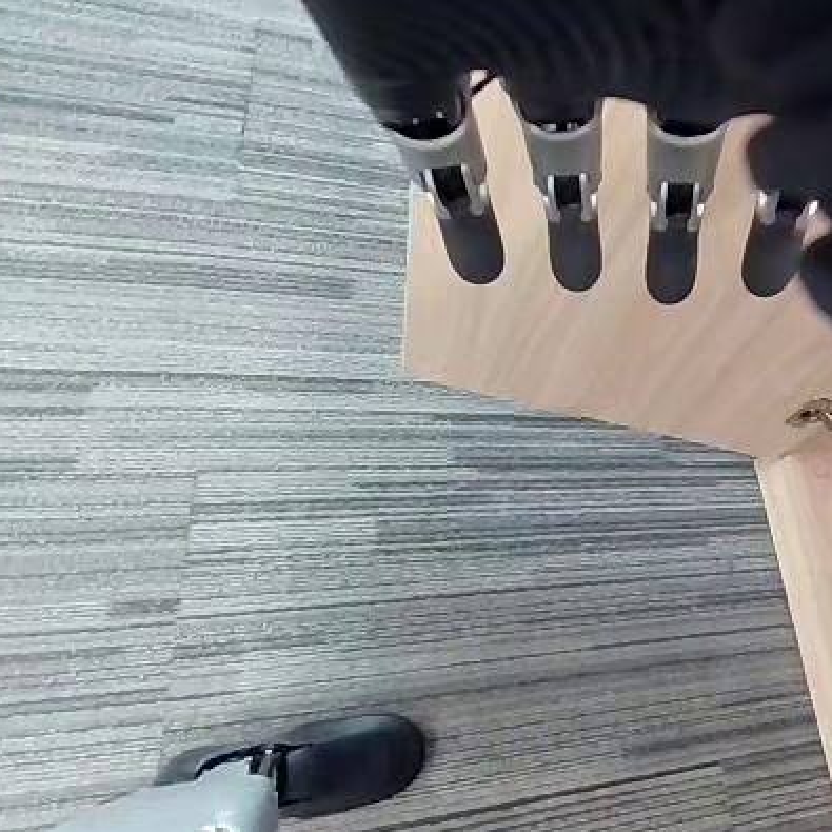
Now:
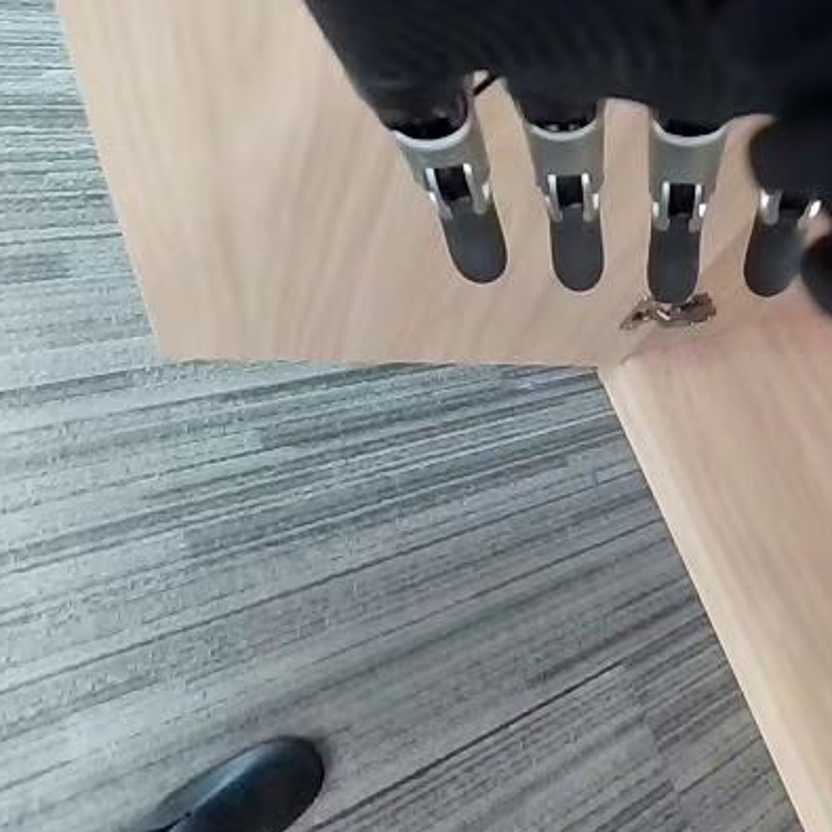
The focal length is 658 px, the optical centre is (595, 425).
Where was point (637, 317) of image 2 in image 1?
[805, 415]
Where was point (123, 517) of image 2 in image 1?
[335, 496]
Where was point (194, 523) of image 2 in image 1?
[385, 515]
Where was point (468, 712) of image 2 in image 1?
[563, 761]
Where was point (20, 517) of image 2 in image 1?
[264, 476]
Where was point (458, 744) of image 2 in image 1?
[546, 790]
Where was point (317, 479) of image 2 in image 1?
[488, 501]
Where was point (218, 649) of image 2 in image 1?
[373, 629]
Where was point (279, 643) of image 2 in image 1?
[421, 639]
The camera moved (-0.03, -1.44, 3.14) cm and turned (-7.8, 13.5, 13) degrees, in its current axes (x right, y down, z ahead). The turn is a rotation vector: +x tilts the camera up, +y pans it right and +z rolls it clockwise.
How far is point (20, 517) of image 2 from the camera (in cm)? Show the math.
Same point in image 1: (264, 476)
Lens distortion: small
With the camera's turn undone = (264, 476) rotated by (7.8, -13.5, -13) degrees = (59, 492)
Shift in x = 59 - 20 = 39 px
Pixels from centre = 59 - 595 = -536 px
Depth = (focal length * move right - pixels from centre * move ahead) / shift = (658 * (-0.03) - (-536) * 3.14) / 39 = (-19.74 - (-1683.04)) / 39 = 1663.3 / 39 = 42.6 cm
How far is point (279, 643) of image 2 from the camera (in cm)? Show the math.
Same point in image 1: (421, 639)
Lens distortion: small
With the camera's turn undone = (421, 639) rotated by (7.8, -13.5, -13) degrees = (300, 610)
Shift in y = 610 - 643 = -33 px
Pixels from centre = 610 - 425 = 185 px
Depth = (focal length * move down - pixels from centre * move ahead) / shift = (658 * (-1.44) - 185 * 3.14) / (-33) = (-947.52 - 580.9) / (-33) = -1528.42 / (-33) = 46.3 cm
